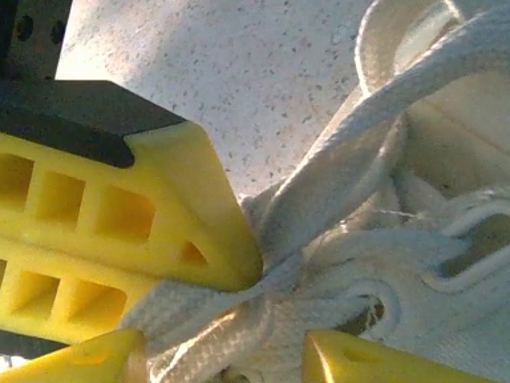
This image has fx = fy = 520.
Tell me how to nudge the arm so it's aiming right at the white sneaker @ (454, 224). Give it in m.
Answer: right 0.047; up 0.015
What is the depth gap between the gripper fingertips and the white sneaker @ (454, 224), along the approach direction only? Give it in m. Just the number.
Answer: 0.021
